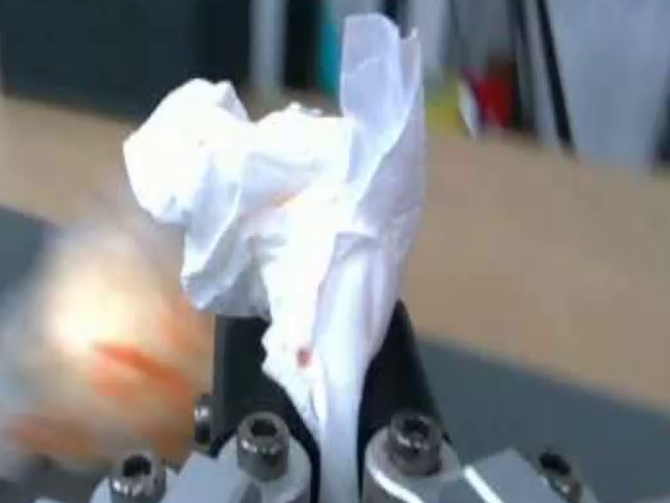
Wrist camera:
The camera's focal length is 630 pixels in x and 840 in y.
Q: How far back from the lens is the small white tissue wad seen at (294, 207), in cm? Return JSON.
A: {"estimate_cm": 12.0}
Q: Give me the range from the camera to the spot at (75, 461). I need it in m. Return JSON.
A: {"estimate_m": 0.199}
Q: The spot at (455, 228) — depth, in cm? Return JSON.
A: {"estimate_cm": 40.6}
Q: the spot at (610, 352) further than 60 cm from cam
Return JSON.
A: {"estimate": false}
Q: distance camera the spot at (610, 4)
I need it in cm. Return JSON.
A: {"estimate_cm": 262.3}
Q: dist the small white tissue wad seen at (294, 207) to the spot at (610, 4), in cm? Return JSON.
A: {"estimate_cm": 280.5}
